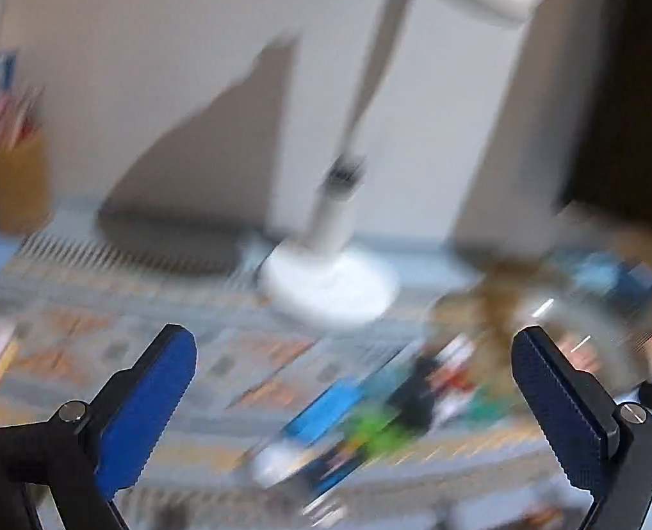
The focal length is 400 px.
[request] Relative to the camera, is point (x=165, y=221) farther off than point (x=422, y=357)?
Options: Yes | No
[reply] Yes
[request] Relative to the camera, is point (x=240, y=376) farther off than point (x=197, y=167)?
Options: Yes | No
[reply] No
[request] Relative to the camera, is point (x=93, y=47) farther off than point (x=544, y=475)?
Options: No | Yes
[reply] Yes
[request] Tell me if point (x=635, y=57) is beyond 64 centimetres from the camera.
Options: Yes | No
[reply] No
[request] What's the distance between point (x=422, y=357) and point (x=165, y=221)?
Options: 65.4 centimetres | 118.4 centimetres | 36.1 centimetres | 214.5 centimetres
[reply] 36.1 centimetres
